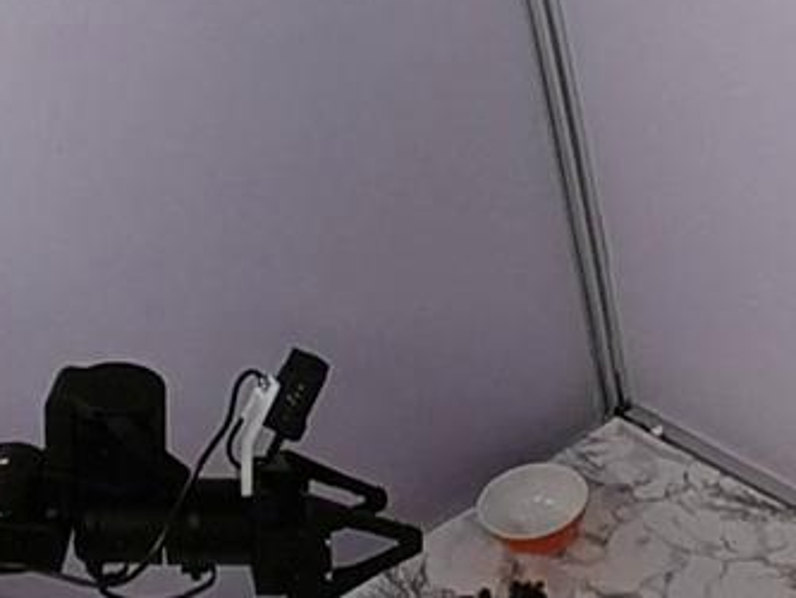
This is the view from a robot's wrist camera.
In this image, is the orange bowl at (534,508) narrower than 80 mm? Nope.
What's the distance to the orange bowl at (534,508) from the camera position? The depth is 0.861 m.
